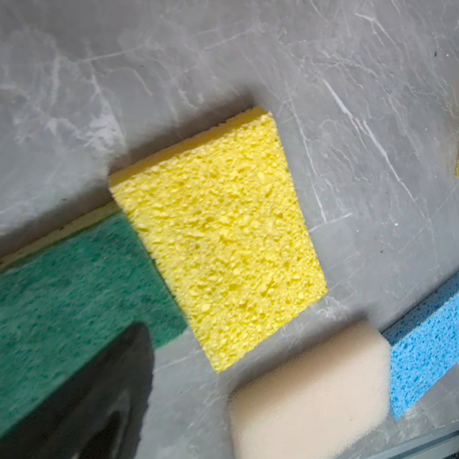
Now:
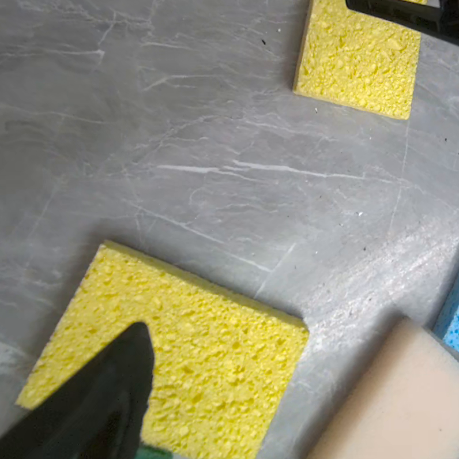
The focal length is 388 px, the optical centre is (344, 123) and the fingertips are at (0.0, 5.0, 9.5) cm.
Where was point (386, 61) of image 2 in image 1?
out of view
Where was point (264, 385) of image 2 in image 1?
[278, 310]
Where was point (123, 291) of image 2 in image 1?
[257, 161]
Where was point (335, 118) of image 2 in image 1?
[429, 145]
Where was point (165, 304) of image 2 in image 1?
[271, 195]
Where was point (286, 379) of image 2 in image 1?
[293, 315]
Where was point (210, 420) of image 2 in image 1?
[229, 312]
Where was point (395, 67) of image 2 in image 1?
out of view
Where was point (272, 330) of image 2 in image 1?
[312, 270]
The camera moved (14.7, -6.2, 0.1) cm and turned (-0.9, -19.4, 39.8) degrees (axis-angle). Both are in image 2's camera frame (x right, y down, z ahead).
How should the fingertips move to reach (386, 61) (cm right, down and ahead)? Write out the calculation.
Match in image 1: out of view, so can't triangulate
Estimated depth: about 24.5 cm
Right of the camera: about 2.7 cm
Down from the camera: about -3.6 cm
From the fingertips = (right, down, depth) - fingertips = (2.7, -3.6, 24.5) - (0.0, 5.0, 9.5) = (2.7, -8.6, 15.0) cm
If I closed now, would that point be between the fingertips? no
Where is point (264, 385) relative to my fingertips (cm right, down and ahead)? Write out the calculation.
Match in image 1: (278, 310)
Lens distortion: small
Without the rotation = (278, 310) rotated by (0.9, 19.4, -39.8) degrees = (541, 266)
Shift in x = 541 - 264 = 277 px
Pixels from centre = 541 - 344 = 197 px
Depth = (focal length * move right - pixels from centre * move ahead) / shift = (388 * 14.7 - 197 * 0.1) / 277 = (5703.6 - 19.7) / 277 = 5683.9 / 277 = 20.5 cm
Right of the camera: about -4.2 cm
Down from the camera: about 13.0 cm
From the fingertips = (right, down, depth) - fingertips = (-4.2, 13.0, 20.5) - (0.0, 5.0, 9.5) = (-4.2, 8.0, 11.0) cm
If I closed now, would that point be between the fingertips? no
